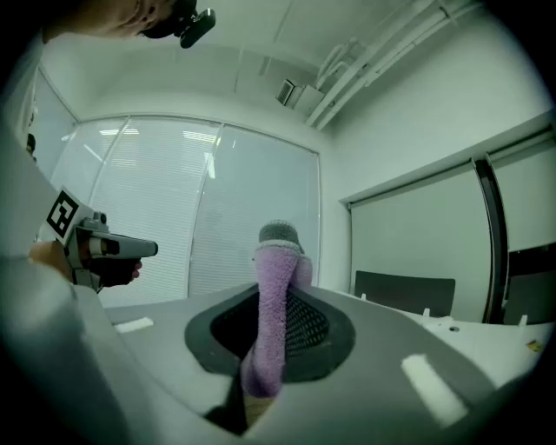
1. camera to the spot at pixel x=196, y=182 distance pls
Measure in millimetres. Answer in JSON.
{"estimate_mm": 1084}
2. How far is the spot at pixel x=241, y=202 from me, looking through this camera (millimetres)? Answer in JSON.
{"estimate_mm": 1191}
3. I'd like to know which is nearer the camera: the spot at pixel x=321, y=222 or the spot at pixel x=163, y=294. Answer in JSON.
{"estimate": "spot at pixel x=163, y=294"}
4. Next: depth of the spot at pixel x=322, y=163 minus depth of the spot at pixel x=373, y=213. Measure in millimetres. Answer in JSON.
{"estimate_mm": 349}
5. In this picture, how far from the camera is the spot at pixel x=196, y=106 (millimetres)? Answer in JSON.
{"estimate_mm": 1189}
